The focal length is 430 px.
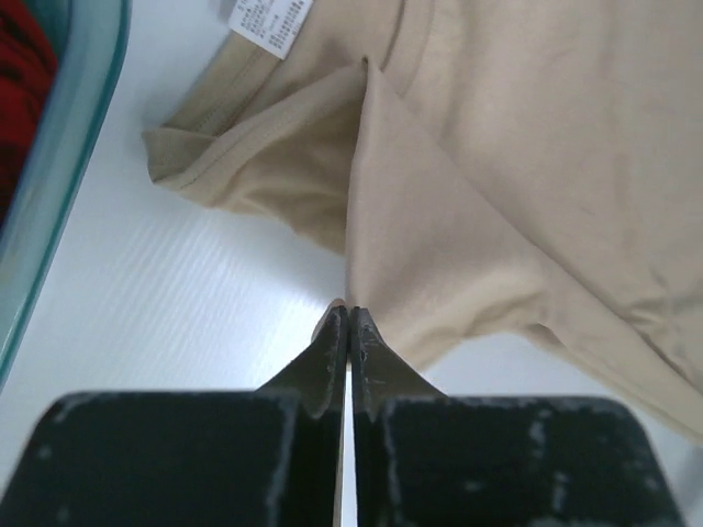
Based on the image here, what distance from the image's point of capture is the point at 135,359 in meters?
0.229

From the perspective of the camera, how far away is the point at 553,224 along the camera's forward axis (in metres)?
0.284

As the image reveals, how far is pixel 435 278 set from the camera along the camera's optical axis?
242mm

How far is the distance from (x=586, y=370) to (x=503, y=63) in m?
0.243

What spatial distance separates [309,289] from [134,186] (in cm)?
10.4

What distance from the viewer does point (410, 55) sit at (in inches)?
8.88

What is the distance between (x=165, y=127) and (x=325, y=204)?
8.7cm

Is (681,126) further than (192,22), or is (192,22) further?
(681,126)

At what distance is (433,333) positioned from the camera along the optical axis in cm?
25.9

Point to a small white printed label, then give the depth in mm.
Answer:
(271, 18), 198 mm

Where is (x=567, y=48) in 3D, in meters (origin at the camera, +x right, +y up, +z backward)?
(0.135, 0.131, -0.256)

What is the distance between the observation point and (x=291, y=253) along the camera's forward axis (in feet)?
0.776

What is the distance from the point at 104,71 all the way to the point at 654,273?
1.247ft

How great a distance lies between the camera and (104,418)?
0.110 ft

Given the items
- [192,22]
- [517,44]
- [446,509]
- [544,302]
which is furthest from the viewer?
[544,302]

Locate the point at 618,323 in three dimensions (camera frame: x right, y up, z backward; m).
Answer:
(0.211, -0.045, -0.324)

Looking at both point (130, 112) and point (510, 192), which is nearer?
point (130, 112)

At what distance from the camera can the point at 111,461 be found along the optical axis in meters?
0.031
